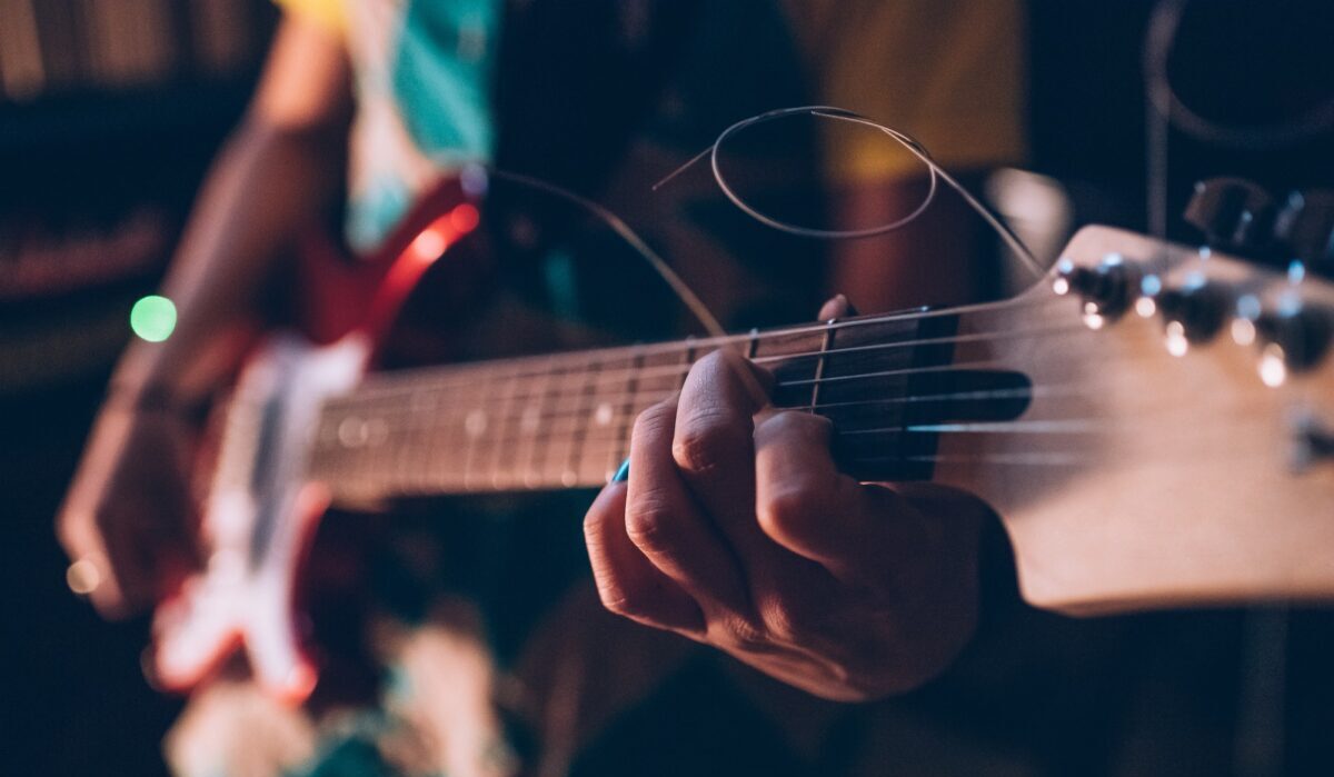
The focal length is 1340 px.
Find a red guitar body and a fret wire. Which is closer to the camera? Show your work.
Red guitar body: at (281, 436), depth ~ 82.4 cm
Fret wire: at (581, 411), depth ~ 49.5 cm
Compare the depths: 49.5 < 82.4
Closer: fret wire
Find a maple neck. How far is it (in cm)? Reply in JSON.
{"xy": [626, 380], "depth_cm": 46.7}
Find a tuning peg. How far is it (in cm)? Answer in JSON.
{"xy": [1232, 213], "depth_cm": 33.5}
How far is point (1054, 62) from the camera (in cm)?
59.1
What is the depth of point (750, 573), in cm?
41.7
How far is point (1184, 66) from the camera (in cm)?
55.6
